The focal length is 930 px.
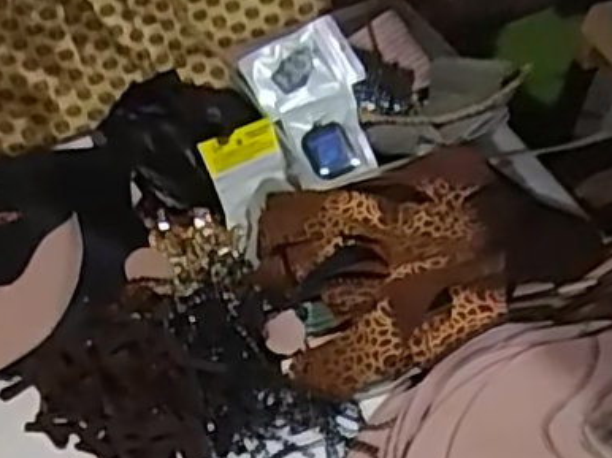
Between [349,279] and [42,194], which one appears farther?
[42,194]

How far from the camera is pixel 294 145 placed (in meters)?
0.85

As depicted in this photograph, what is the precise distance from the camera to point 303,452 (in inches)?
28.04

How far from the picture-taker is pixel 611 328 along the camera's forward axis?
0.73 meters

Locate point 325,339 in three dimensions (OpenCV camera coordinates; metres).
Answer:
(0.015, 0.089, 0.743)

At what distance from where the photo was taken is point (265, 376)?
0.73 meters

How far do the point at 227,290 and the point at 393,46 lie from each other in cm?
32.6

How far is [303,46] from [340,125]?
8.7 centimetres

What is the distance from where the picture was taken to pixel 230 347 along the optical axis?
73.4 centimetres

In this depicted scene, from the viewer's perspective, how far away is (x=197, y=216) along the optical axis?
31.74 inches

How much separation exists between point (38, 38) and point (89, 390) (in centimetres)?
38.7

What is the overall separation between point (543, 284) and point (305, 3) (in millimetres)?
413

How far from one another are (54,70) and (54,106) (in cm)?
4.0

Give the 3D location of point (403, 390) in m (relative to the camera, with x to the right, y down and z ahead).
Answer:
(0.077, 0.129, 0.743)

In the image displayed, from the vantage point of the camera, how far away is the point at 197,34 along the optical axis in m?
0.99

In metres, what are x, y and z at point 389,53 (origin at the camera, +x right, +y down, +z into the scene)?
(0.079, -0.170, 0.946)

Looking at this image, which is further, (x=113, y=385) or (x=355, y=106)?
(x=355, y=106)

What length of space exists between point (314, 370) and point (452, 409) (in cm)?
10.8

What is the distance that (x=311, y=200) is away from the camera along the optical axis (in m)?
0.79

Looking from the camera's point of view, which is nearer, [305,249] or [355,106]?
[305,249]

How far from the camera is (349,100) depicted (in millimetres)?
883
